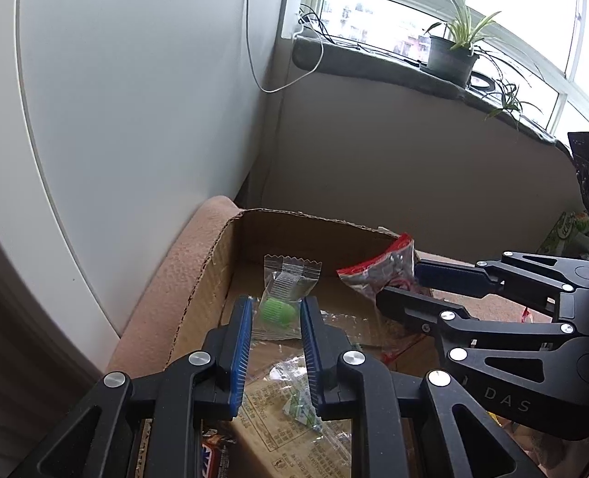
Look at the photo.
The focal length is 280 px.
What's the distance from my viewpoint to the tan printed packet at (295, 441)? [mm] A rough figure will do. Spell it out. one hundred twenty-nine millimetres
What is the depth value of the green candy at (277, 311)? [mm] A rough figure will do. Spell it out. one hundred nineteen millimetres
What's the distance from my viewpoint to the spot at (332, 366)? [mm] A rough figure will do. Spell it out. seventy-five millimetres
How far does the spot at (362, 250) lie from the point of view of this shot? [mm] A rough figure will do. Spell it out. two hundred sixty-two millimetres
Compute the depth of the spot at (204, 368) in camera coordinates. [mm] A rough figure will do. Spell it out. seventy-two millimetres
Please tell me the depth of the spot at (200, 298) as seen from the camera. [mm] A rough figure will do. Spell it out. one hundred eighty-one millimetres
